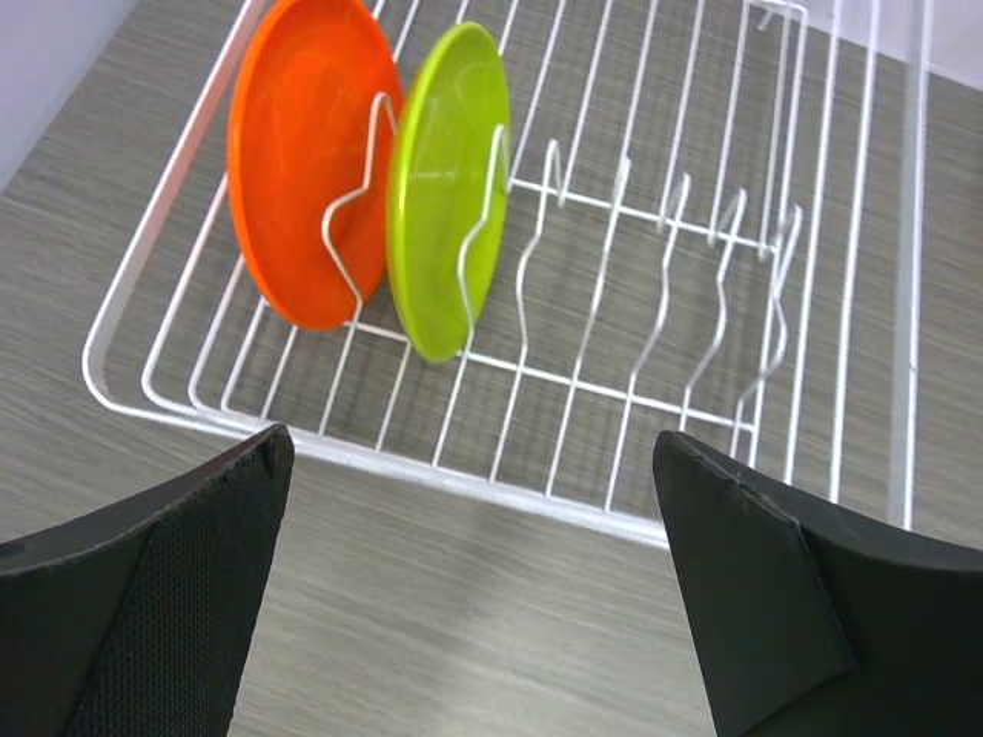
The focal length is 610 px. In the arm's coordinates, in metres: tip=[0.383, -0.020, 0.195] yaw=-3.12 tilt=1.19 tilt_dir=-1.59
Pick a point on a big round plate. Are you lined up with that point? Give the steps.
Big round plate: pixel (318, 62)
Going straight down, the gripper lands at: (452, 511)
Offset right in the picture: about -0.063 m
Offset up in the picture: about 0.174 m
Picture right, in the arm's axes = (cos(yaw), sin(yaw)) = (cos(-3.12), sin(-3.12)) = (-1.000, -0.022)
Picture up, in the arm's axes = (-sin(yaw), cos(yaw)) = (0.022, -1.000)
Move = offset right * picture right + offset up * picture up = -0.063 * (-1.000, -0.022) + 0.174 * (0.022, -1.000) = (0.067, -0.173) m
New position = tip + move = (0.383, -0.020) + (0.067, -0.173) = (0.450, -0.193) m
Length of the move = sqrt(0.067^2 + (-0.173)^2) = 0.186 m
Lined up (within 0.02 m)? 0.186 >= 0.02, so no
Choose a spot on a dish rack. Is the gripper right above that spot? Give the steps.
Dish rack: pixel (639, 318)
Going straight down, the gripper lands at: (452, 511)
Offset right in the picture: about 0.108 m
Offset up in the picture: about 0.111 m
Picture right, in the arm's axes = (cos(yaw), sin(yaw)) = (cos(-3.12), sin(-3.12)) = (-1.000, -0.022)
Picture up, in the arm's axes = (-sin(yaw), cos(yaw)) = (0.022, -1.000)
Move = offset right * picture right + offset up * picture up = 0.108 * (-1.000, -0.022) + 0.111 * (0.022, -1.000) = (-0.106, -0.113) m
New position = tip + move = (0.383, -0.020) + (-0.106, -0.113) = (0.277, -0.133) m
Length of the move = sqrt((-0.106)^2 + (-0.113)^2) = 0.155 m
Lined up (within 0.02 m)? 0.155 >= 0.02, so no
